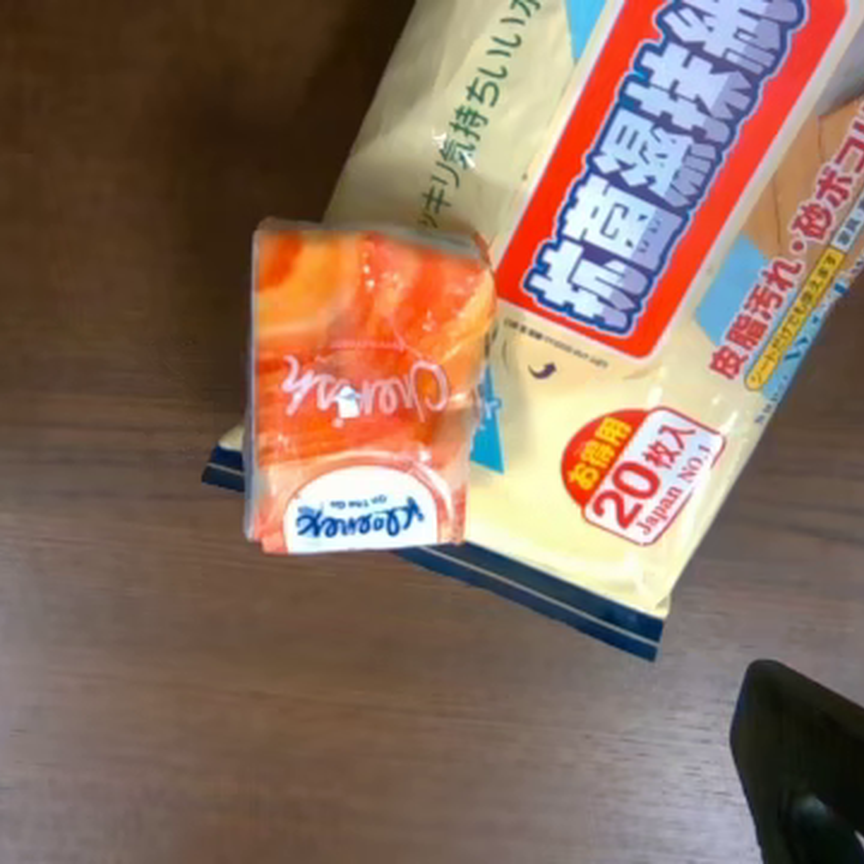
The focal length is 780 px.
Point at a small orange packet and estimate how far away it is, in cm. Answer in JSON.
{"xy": [368, 382], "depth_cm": 17.1}
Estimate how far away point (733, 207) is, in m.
0.175
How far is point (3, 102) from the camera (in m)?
0.207
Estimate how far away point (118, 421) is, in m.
0.228
